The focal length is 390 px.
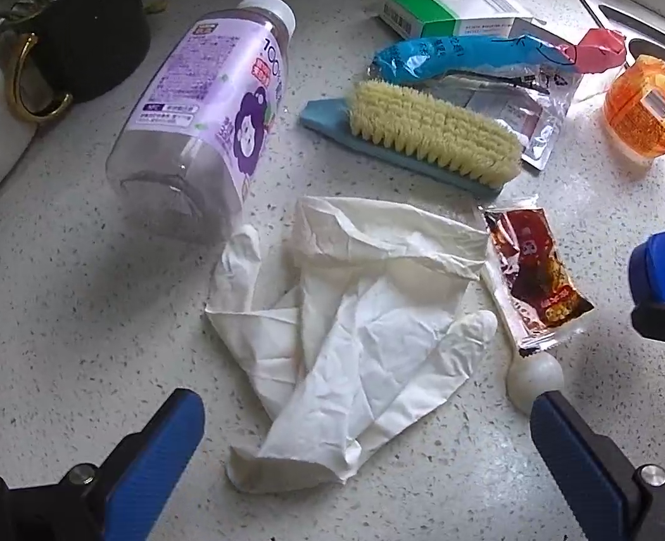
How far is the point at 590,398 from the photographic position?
6.84 inches

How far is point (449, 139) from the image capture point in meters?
0.19

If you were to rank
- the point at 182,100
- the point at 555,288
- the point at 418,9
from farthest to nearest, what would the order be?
the point at 418,9, the point at 555,288, the point at 182,100

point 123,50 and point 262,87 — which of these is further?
point 123,50

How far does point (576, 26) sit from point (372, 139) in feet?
1.03

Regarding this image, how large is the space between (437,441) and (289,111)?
212 millimetres

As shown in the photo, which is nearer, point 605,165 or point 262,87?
point 262,87

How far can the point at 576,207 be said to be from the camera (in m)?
0.21

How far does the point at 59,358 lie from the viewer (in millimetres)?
181

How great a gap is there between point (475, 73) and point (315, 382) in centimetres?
22.1

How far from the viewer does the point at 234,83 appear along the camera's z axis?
6.10 inches

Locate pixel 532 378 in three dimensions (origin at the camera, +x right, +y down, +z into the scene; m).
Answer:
(0.099, 0.054, 0.170)

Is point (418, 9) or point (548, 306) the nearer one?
point (548, 306)

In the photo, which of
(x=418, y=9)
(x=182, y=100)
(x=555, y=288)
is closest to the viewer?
(x=182, y=100)

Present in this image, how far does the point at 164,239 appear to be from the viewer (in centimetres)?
20.5

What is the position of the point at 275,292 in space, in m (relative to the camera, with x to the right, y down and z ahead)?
(-0.029, 0.011, 0.194)

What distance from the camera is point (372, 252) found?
16.2 cm

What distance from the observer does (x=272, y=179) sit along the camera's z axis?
21.7cm

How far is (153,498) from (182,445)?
0.02m

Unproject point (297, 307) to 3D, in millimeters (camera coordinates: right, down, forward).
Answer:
(-17, 18, 185)

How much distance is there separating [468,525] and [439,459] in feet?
0.13

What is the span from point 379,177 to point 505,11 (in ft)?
0.66

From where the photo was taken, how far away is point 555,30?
0.29 m
